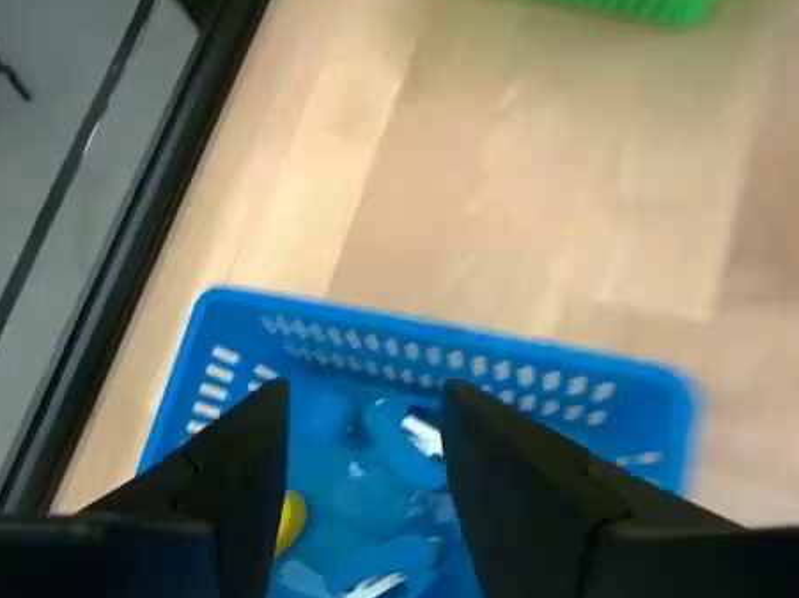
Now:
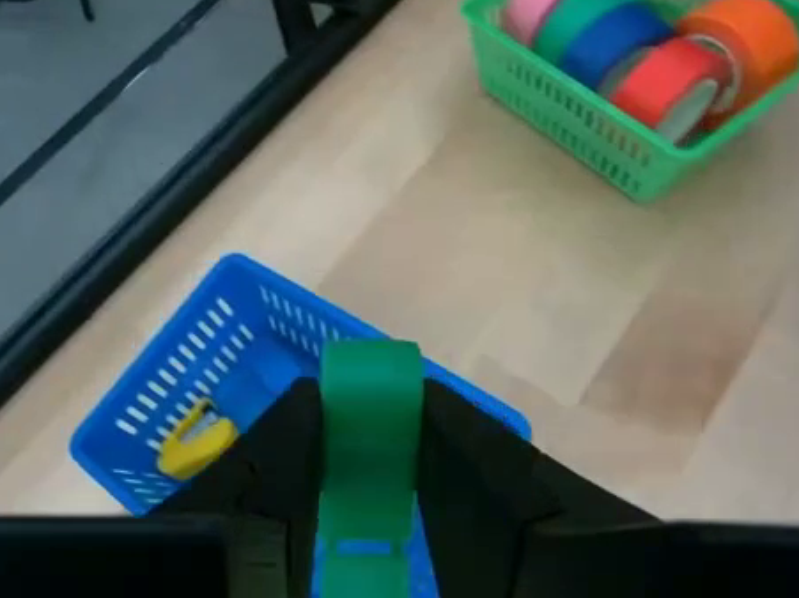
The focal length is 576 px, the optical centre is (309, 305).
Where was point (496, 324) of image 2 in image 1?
[568, 249]
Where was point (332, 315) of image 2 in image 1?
[352, 321]
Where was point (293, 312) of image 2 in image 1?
[308, 332]
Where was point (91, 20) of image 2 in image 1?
[29, 99]
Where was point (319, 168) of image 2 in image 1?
[283, 147]
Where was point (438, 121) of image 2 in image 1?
[399, 36]
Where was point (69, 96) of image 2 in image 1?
[36, 181]
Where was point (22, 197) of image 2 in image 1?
[28, 294]
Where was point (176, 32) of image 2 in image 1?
[112, 80]
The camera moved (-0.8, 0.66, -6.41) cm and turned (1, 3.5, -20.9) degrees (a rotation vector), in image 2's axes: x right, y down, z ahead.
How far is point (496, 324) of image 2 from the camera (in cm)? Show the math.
Match in image 1: (568, 249)
Lens distortion: small
Without the rotation = (568, 249) rotated by (-1, -3.5, 20.9) degrees = (528, 348)
Parallax in x = 528 - 496 = 32 px
Pixels from centre = 528 - 309 = 219 px
Depth = (focal length * move right - pixels from centre * move ahead) / parallax = (576 * (-0.8) - 219 * (-6.41)) / 32 = (-460.8 - (-1403.79)) / 32 = 942.99 / 32 = 29.5 cm
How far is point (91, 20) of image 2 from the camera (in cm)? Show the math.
Match in image 1: (29, 99)
Lens distortion: small
Without the rotation = (29, 99) rotated by (-1, -3.5, 20.9) degrees = (81, 10)
Parallax in x = 81 - 91 = -10 px
Pixels from centre = 81 - 309 = -228 px
Depth = (focal length * move right - pixels from centre * move ahead) / parallax = (576 * (-0.8) - (-228) * (-6.41)) / (-10) = (-460.8 - 1461.48) / (-10) = -1922.28 / (-10) = 192.2 cm
